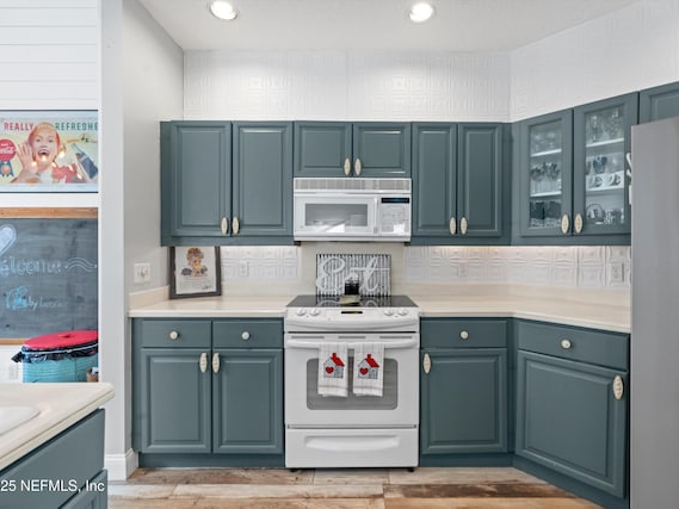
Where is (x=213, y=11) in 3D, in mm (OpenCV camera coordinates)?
(-765, -1478, 2527)

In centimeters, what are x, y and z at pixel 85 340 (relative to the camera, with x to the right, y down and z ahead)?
(-163, 55, 271)

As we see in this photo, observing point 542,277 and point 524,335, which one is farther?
point 542,277

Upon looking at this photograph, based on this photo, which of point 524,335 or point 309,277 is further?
point 309,277

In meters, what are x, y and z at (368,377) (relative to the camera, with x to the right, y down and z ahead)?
(0.16, 0.70, 2.33)

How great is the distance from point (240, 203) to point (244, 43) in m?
1.17

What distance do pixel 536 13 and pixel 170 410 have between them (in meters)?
3.25

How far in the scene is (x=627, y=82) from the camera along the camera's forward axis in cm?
243

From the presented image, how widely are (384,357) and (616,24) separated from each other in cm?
246

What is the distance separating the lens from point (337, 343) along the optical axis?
2348 millimetres

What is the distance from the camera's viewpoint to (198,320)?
241cm

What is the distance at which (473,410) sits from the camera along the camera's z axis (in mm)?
2392

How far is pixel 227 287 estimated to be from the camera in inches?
123

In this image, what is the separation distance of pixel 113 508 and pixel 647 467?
2494 millimetres

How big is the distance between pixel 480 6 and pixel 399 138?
893mm

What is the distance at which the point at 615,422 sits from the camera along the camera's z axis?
6.43ft

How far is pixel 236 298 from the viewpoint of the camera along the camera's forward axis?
9.87 feet

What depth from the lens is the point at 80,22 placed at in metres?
3.02

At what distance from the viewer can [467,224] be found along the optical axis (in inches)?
109

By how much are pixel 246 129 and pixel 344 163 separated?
0.69 m

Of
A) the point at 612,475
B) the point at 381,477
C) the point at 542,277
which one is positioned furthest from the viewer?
the point at 542,277

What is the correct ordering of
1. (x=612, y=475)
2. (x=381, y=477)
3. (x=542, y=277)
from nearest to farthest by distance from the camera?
(x=612, y=475), (x=381, y=477), (x=542, y=277)
